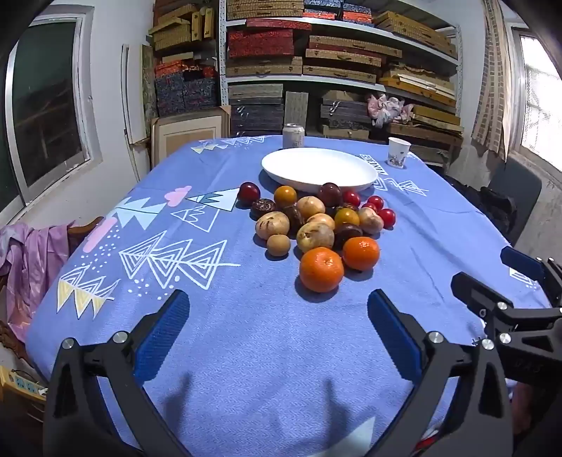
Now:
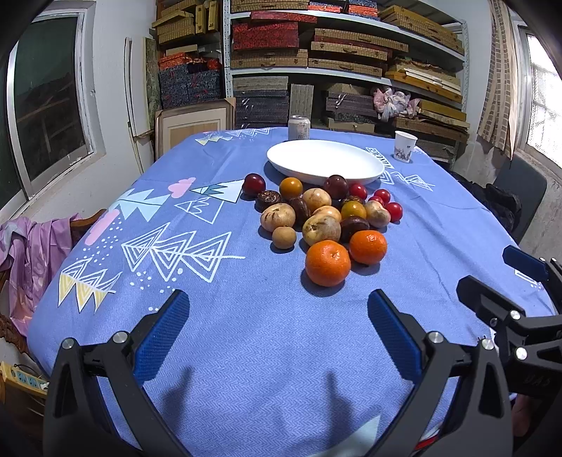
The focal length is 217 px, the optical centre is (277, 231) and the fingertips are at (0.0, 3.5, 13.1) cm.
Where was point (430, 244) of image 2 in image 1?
[424, 249]
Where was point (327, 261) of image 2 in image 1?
[321, 267]
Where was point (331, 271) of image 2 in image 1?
[325, 277]
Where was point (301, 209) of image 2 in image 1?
[295, 217]
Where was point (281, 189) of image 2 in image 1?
[276, 197]
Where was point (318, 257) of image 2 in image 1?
[311, 264]
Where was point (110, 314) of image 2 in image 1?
[109, 319]
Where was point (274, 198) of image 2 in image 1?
[268, 207]
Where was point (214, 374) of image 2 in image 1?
[211, 377]
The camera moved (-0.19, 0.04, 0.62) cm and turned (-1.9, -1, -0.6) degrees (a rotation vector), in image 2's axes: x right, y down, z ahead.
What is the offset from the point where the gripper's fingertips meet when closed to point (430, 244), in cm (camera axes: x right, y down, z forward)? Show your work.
In image 1: (424, 249)
Lens distortion: too large to triangulate
Depth ≈ 26.3 cm
Right of the camera ≈ 22.9 cm
Down from the camera ≈ 2.0 cm
From the fingertips = (right, down, depth) − fingertips = (22.9, 2.0, 26.3) − (0.0, 3.5, 13.1) = (22.9, -1.5, 13.2) cm
Between the fingers? no
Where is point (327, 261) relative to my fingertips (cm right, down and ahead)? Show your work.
In image 1: (321, 267)
Lens distortion: small
With the camera's turn undone = (321, 267) rotated by (1.9, 1, 0.6) degrees = (324, 260)
Disparity in x = 324 − 327 = -3 px, too small to triangulate
Depth ≈ 20.1 cm
Right of the camera ≈ 4.8 cm
Down from the camera ≈ 2.8 cm
From the fingertips = (right, down, depth) − fingertips = (4.8, 2.8, 20.1) − (0.0, 3.5, 13.1) = (4.8, -0.7, 7.0) cm
Between the fingers? no
